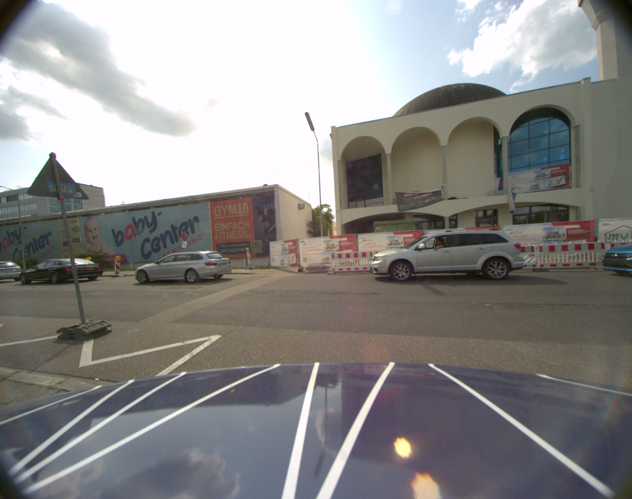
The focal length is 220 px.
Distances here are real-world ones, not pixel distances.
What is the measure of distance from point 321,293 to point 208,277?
5753 millimetres

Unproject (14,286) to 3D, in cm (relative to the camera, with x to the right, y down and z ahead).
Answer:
(-1817, 207, 1332)

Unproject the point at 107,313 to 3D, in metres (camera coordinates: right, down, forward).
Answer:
(-5.85, 1.72, 6.20)

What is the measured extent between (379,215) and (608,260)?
42.9 ft

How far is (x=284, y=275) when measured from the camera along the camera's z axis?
515 inches

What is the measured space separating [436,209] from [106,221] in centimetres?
3604

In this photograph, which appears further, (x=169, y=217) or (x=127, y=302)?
(x=169, y=217)

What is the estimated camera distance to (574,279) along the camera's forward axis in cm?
743

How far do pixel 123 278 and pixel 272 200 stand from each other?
12842 mm

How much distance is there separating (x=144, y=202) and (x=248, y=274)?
63.5ft

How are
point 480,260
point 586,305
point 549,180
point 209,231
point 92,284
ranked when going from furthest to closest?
point 209,231, point 549,180, point 92,284, point 480,260, point 586,305

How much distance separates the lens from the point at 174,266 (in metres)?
10.2

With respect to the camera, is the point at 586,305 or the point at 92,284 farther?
the point at 92,284

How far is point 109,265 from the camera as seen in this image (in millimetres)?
24133

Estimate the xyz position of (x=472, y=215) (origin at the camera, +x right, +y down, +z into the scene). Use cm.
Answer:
(1311, -305, 1870)

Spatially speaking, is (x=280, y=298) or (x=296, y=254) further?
(x=296, y=254)

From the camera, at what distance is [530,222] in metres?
17.6

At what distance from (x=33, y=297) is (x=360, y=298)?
13552 mm

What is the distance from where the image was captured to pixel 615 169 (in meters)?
15.4

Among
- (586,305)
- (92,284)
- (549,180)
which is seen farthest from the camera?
(549,180)

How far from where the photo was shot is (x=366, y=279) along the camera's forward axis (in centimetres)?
958

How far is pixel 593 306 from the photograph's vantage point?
4.67 meters

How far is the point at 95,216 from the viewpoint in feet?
88.5
